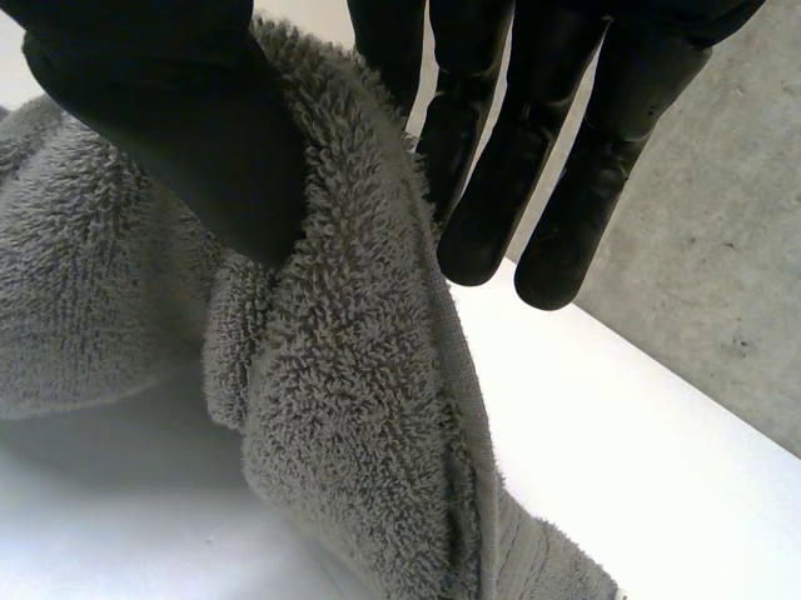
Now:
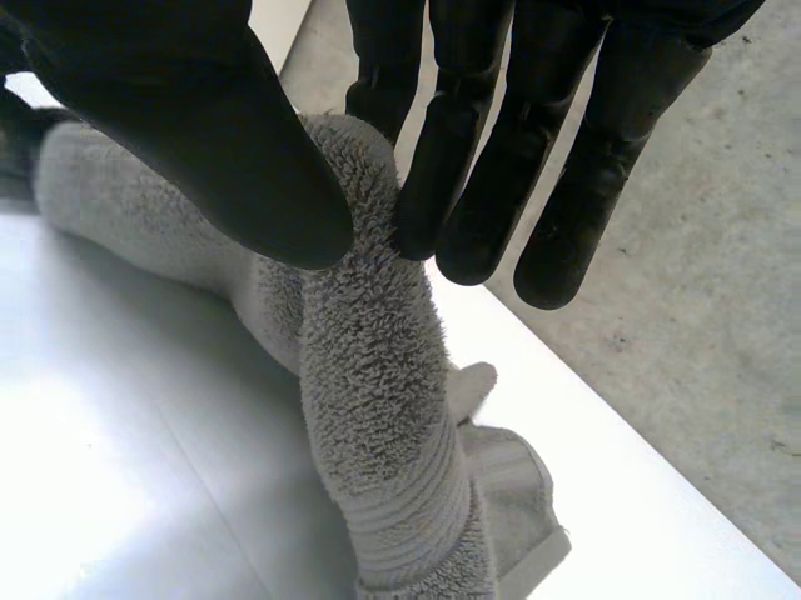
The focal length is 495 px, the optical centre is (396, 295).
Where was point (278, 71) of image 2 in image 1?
hidden
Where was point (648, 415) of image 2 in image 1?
[793, 426]
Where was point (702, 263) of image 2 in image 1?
out of view
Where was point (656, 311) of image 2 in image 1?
[782, 307]
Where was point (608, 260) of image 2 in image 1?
[715, 258]
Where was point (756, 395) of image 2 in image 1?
out of view
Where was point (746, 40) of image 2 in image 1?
out of view
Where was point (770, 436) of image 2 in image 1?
out of view
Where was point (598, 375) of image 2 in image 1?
[721, 386]
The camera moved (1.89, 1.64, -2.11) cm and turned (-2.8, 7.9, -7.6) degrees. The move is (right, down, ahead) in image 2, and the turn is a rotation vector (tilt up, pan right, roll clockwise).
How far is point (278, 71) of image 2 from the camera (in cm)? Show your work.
Same point in image 1: hidden, so can't triangulate
Depth by eye ≈ 94.7 cm
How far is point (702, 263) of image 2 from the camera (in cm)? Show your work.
Same point in image 1: out of view, so can't triangulate
Depth by eye ≈ 59.0 cm
